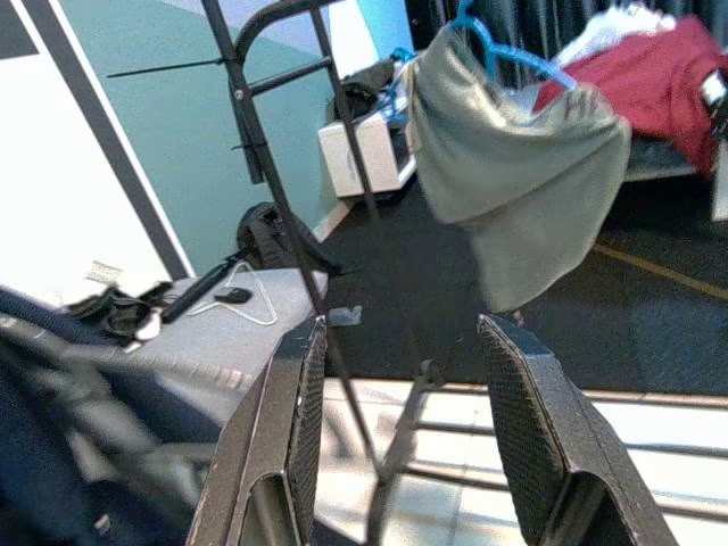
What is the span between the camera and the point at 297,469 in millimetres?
71

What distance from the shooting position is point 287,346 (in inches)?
3.77

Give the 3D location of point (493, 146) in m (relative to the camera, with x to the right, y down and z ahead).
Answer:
(0.121, -0.113, 0.430)

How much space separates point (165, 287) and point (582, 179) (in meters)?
1.18

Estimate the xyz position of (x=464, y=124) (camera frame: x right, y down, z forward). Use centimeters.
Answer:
(9.8, -13.8, 44.5)

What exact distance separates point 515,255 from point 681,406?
0.71 m

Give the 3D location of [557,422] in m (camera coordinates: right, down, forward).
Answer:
(0.031, 0.025, 0.073)

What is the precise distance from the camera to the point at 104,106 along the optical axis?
3.973ft

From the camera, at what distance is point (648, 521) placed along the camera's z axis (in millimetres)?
62

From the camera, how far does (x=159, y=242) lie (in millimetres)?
1352

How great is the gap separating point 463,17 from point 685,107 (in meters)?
1.10

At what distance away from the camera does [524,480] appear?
0.264ft

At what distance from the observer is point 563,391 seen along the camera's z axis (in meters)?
0.08

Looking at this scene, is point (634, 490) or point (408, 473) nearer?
point (634, 490)

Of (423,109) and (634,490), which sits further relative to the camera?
(423,109)

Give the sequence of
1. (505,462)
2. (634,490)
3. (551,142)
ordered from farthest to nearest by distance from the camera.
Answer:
(551,142)
(505,462)
(634,490)

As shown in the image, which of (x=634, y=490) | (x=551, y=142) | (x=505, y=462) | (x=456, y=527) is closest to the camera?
(x=634, y=490)

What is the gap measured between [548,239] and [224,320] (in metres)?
0.82

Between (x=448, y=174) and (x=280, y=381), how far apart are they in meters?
0.43

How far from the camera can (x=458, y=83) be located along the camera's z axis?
1.457 feet

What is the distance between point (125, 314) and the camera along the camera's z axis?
1.07m

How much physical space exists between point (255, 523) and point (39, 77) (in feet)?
4.41

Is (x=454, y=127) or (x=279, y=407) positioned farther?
(x=454, y=127)
